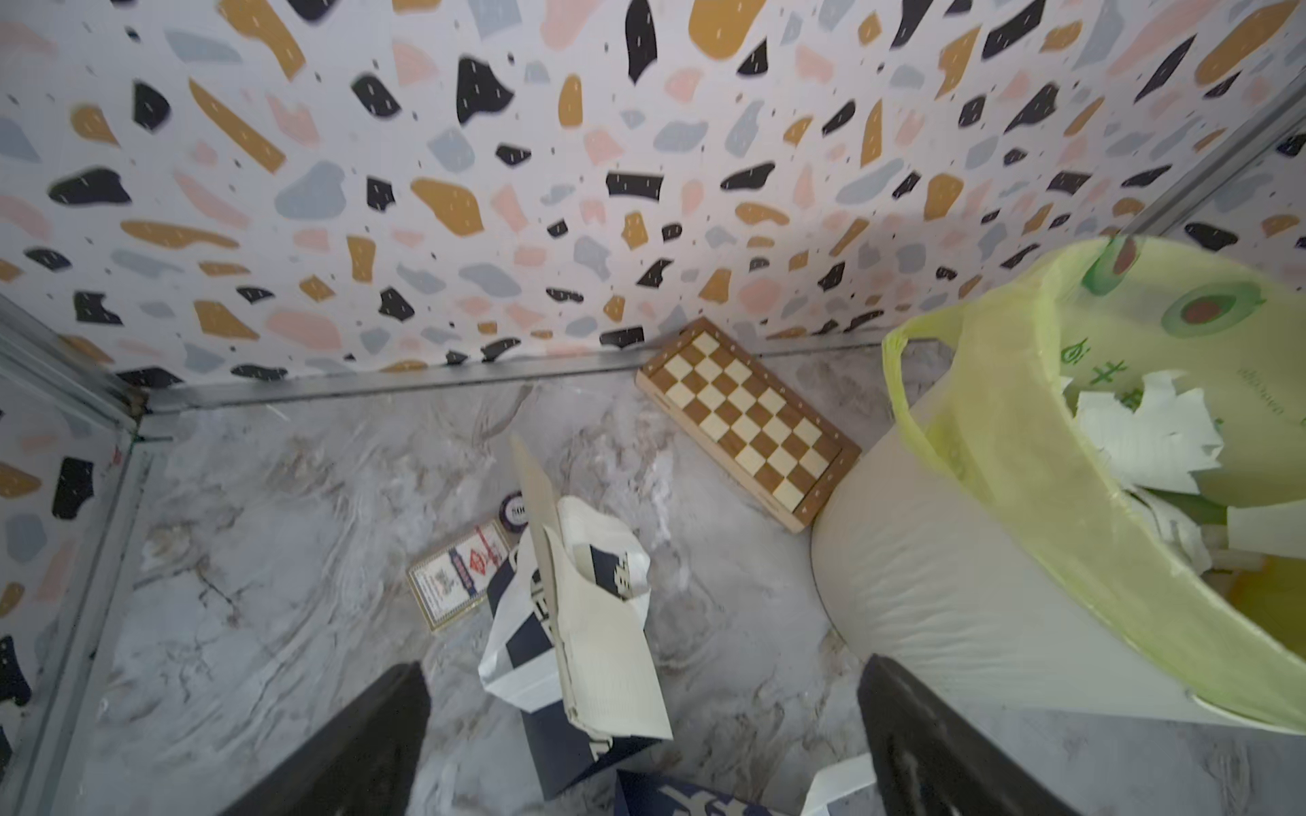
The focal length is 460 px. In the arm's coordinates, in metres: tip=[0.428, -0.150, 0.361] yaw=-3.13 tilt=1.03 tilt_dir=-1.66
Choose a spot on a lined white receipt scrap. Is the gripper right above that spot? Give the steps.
Lined white receipt scrap: pixel (1158, 443)
Where the gripper would land: (584, 718)
Error right in the image ≈ 0.383 m
Error up in the image ≈ 0.149 m
Image right, in the arm's axes = (cos(yaw), sin(yaw)) = (cos(-3.13), sin(-3.13)) = (-1.000, -0.012)
Image up, in the arm's axes = (-sin(yaw), cos(yaw)) = (0.012, -1.000)
Move = error right * image right + error up * image up = 0.383 * (-1.000, -0.012) + 0.149 * (0.012, -1.000) = (-0.381, -0.154) m
New position = tip + move = (0.428, -0.150) + (-0.381, -0.154) = (0.047, -0.304) m
Distance to move = sqrt((-0.381)^2 + (-0.154)^2) = 0.411 m
Lined up (within 0.02 m)? 0.411 >= 0.02, so no
